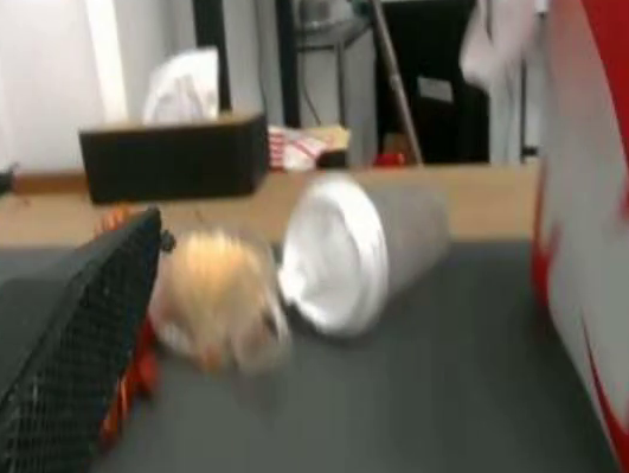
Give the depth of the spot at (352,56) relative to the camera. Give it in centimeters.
approx. 212.0 centimeters
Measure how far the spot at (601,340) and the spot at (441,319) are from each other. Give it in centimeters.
approx. 17.2 centimeters
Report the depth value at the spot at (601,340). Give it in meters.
approx. 0.283 meters
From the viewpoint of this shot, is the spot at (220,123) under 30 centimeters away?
no
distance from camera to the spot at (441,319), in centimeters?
approx. 44.9 centimeters
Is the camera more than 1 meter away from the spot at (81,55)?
no
